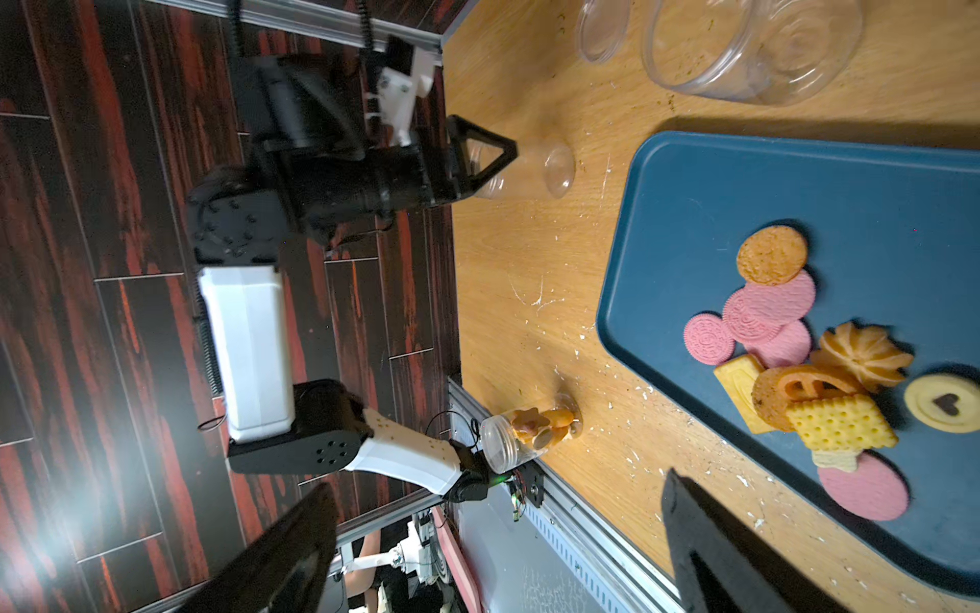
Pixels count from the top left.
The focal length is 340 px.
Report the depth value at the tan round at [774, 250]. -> 24.9 centimeters
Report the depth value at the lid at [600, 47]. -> 36.7 centimeters
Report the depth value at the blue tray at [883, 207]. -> 20.5 centimeters
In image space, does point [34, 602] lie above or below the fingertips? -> below
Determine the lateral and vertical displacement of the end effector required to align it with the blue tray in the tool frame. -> right: 23.0 centimeters / up: 4.5 centimeters
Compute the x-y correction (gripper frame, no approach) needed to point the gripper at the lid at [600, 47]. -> right: 10.8 centimeters / up: 15.3 centimeters
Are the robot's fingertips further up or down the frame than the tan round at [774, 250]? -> down
